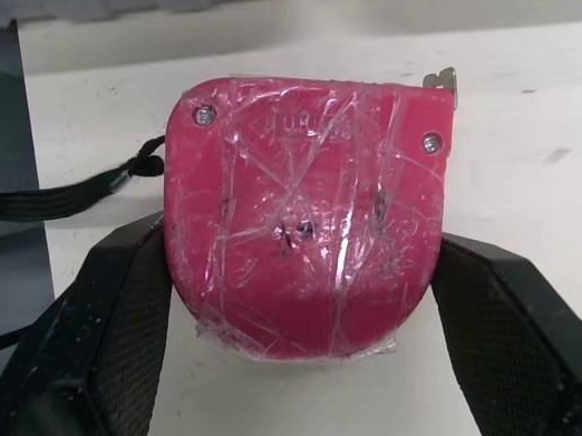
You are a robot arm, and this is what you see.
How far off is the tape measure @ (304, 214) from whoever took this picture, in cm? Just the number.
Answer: 8.5
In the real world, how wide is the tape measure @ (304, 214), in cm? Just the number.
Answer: 5.5
